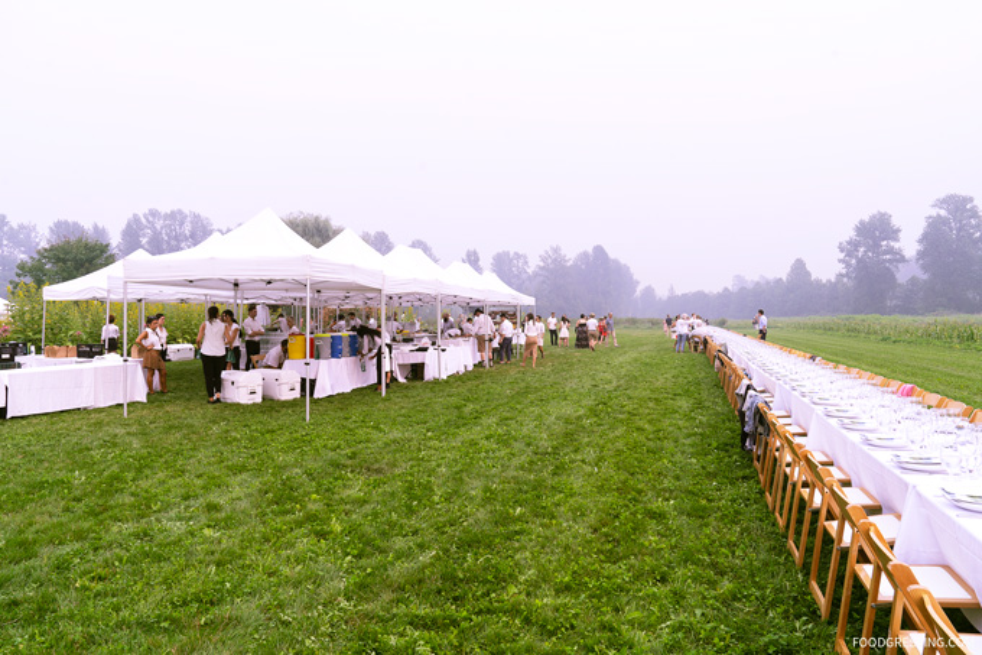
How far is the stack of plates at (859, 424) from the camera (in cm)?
386.1
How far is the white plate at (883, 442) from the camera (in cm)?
336.9
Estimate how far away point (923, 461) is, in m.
2.918
